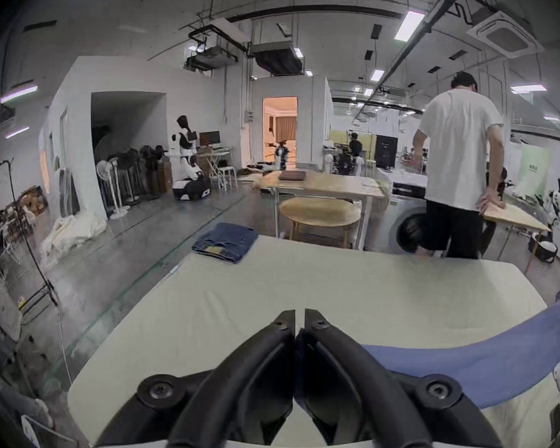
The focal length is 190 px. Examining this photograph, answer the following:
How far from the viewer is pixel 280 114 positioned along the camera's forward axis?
5.888 meters

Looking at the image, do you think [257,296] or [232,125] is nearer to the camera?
[257,296]

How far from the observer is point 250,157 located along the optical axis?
6165 mm

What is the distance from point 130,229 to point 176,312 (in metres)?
2.643

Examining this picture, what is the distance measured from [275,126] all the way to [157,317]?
6659 millimetres

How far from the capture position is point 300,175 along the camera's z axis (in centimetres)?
162.0

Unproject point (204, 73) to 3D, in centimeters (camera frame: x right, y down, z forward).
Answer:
(-241.8, -460.1, 453.1)

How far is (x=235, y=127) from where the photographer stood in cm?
527.8

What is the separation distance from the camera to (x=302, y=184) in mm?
1404

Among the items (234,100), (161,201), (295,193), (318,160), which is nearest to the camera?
(295,193)

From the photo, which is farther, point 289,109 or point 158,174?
point 289,109

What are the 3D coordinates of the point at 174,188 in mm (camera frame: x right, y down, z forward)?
(-1933, -643, 3189)

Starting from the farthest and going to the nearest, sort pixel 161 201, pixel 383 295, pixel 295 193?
1. pixel 161 201
2. pixel 295 193
3. pixel 383 295

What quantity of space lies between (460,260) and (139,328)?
1.471 metres

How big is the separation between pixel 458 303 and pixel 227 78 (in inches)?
263.02

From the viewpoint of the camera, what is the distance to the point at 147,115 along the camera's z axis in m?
3.630

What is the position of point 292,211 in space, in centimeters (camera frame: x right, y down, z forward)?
(11.3, -11.3, 172.8)

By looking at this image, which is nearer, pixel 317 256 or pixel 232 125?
pixel 317 256

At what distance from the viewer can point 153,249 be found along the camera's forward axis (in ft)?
6.366

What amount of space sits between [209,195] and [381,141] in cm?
668.2

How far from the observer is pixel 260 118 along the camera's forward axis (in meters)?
5.652

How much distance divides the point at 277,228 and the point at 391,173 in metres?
1.139

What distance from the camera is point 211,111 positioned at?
488.4cm
